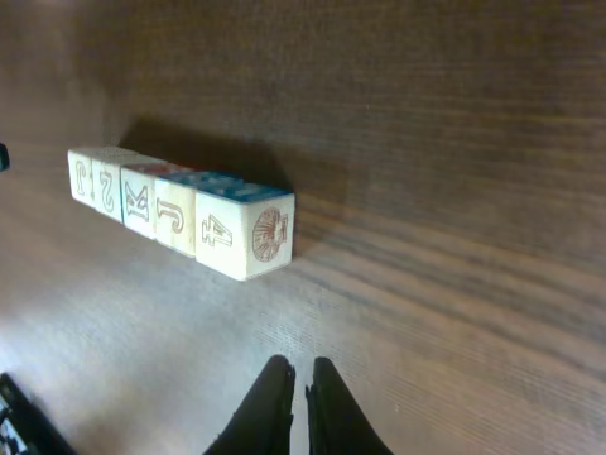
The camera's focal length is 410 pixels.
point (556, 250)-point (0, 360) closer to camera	point (556, 250)
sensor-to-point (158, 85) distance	21.8 centimetres
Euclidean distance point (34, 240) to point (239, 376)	29.6 centimetres
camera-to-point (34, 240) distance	39.6 centimetres
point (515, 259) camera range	12.2 centimetres
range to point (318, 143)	15.9 centimetres
